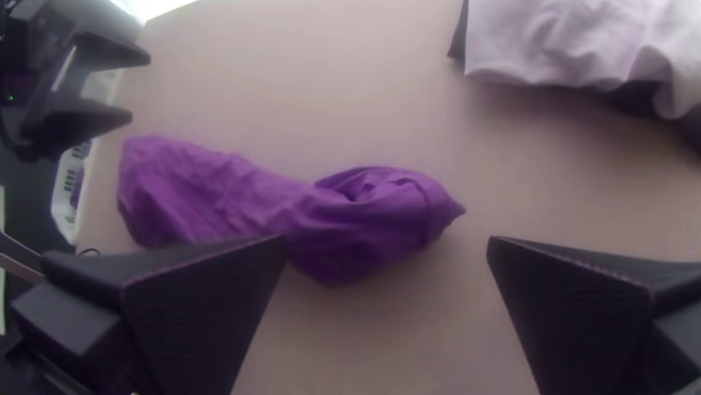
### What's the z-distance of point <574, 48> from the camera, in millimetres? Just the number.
218

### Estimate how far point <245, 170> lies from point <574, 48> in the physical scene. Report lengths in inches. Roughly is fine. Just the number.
14

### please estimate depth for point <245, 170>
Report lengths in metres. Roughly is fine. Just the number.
0.36

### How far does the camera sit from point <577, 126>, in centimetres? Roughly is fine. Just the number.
27

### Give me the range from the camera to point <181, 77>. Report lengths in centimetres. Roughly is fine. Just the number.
54

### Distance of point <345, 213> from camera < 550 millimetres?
Yes

